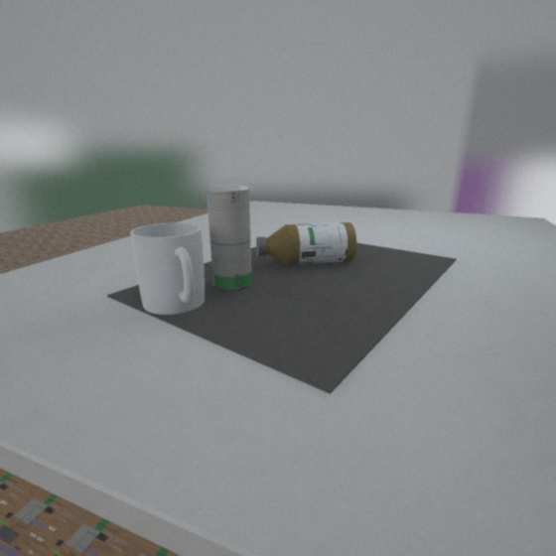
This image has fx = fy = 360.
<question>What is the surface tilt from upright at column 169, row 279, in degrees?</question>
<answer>2 deg</answer>
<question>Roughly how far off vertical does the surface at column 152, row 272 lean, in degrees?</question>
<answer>1 deg</answer>
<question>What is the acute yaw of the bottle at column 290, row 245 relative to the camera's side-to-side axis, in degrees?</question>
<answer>11 deg</answer>
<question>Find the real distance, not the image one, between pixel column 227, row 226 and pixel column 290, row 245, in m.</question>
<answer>0.13 meters</answer>
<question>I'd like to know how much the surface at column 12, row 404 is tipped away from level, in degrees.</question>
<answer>0 deg</answer>
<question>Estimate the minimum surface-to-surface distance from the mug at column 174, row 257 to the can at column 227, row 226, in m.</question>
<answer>0.02 meters</answer>
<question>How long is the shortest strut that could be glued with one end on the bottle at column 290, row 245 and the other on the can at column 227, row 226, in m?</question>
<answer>0.05 meters</answer>
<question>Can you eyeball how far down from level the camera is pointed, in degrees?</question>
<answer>20 deg</answer>
